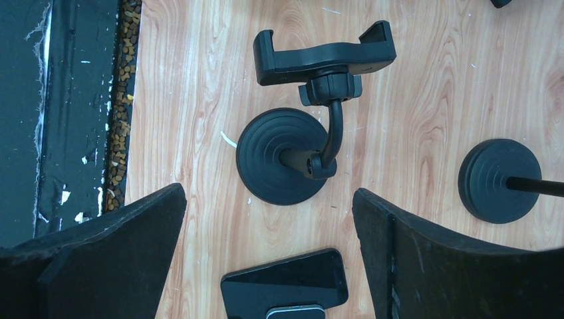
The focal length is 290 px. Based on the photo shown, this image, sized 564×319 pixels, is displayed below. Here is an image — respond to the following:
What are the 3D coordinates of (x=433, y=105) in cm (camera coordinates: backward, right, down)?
(-36.3, 19.8, -6.7)

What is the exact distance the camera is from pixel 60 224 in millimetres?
305

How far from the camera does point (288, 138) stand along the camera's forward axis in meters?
0.324

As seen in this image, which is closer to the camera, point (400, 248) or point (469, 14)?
point (400, 248)

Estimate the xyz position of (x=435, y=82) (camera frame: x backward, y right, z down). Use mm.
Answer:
(-362, 200, -97)

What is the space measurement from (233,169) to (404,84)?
0.773ft

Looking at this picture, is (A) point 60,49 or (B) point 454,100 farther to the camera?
(B) point 454,100

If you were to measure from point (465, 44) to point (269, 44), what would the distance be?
0.344 m

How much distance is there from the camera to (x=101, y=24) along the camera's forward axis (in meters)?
0.303

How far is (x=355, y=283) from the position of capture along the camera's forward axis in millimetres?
359

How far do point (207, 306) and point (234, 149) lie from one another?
0.187 m

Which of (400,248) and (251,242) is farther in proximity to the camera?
(251,242)

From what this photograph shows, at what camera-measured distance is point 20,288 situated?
0.184 ft

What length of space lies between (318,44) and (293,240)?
0.778ft

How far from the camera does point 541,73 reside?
0.384 meters

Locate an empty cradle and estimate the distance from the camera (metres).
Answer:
[326,56], 0.143 metres

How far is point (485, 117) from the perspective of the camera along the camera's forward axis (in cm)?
37.5

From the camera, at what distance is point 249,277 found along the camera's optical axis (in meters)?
0.331
